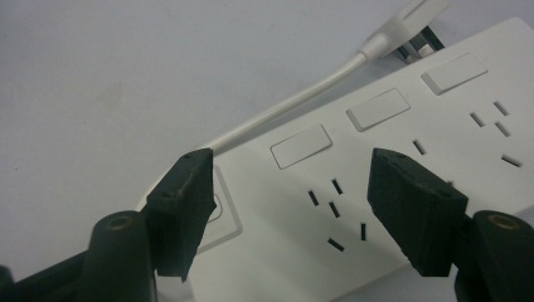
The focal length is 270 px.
Should the operator aim the camera further left or right to frame the plug at [408, 20] in the middle? Right.
If the photo were flipped upside down, which of the rocker switches at [379, 110] or the plug at [408, 20] would end up nearer the top edge? The rocker switches.
If pixel rows were numbered from the bottom of the photo upward, which of the rocker switches at [379, 110] or the plug at [408, 20] would sit on a lower-numbered row? The rocker switches.
